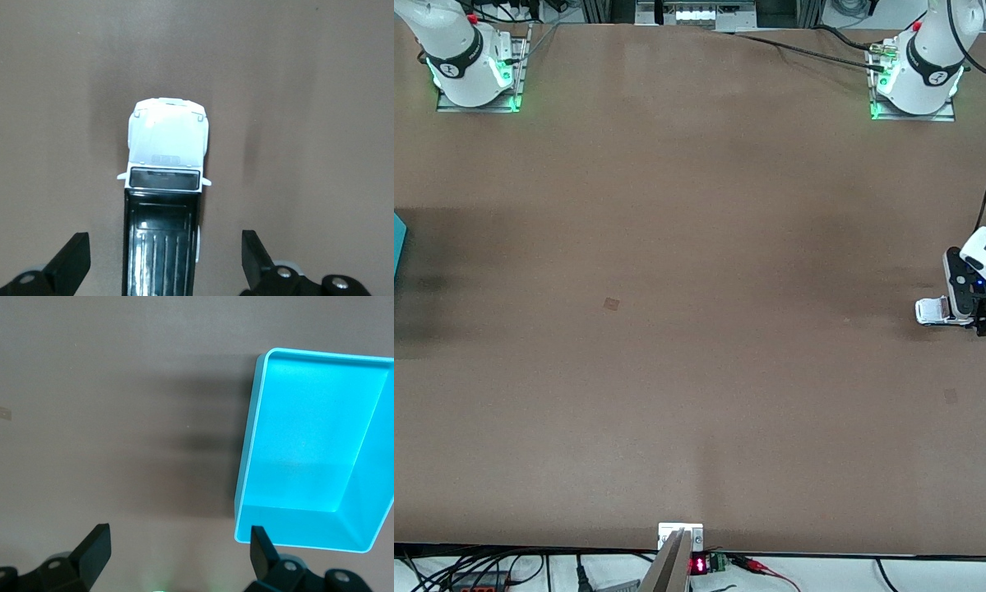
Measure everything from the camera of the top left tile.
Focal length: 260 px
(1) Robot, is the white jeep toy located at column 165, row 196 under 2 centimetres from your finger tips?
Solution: no
